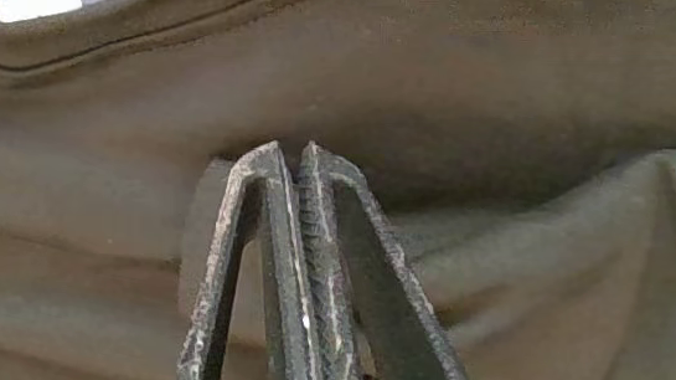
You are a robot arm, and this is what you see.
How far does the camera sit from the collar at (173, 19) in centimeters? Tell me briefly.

The collar at (173, 19) sits about 18.9 centimeters away.

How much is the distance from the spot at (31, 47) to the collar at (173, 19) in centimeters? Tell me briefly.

It comes to 3.8 centimeters.

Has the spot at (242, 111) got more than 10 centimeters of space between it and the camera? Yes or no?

yes

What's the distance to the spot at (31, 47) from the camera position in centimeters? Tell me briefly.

The camera is 19.3 centimeters from the spot at (31, 47).

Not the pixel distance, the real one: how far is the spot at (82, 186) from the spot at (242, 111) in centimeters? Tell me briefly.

Around 4.7 centimeters.

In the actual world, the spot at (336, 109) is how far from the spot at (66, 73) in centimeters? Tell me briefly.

Roughly 7.0 centimeters.

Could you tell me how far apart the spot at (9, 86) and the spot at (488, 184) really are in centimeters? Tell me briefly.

Best guess: 12.4 centimeters.

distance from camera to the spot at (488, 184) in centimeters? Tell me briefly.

Somewhere near 19.9 centimeters.

